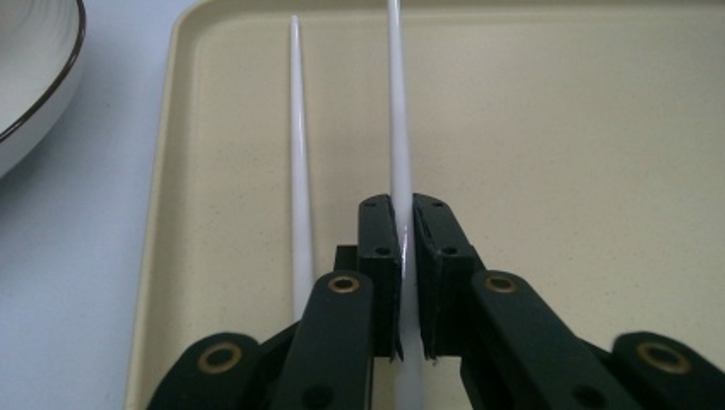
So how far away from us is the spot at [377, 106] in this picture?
0.163m

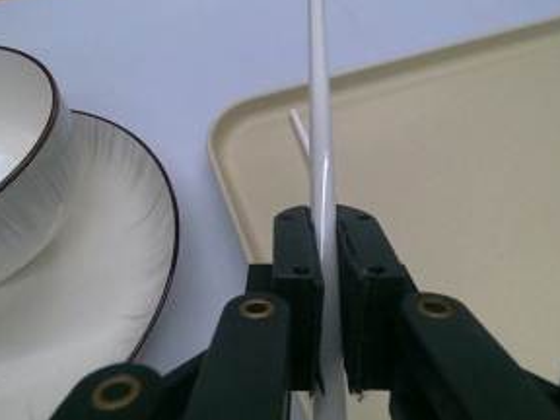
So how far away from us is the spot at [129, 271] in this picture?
0.188m

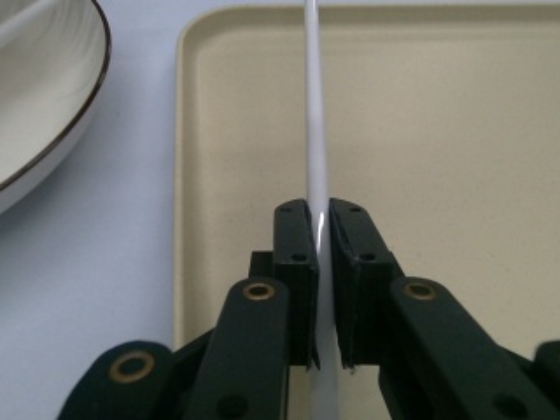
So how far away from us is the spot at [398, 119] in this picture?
0.171m

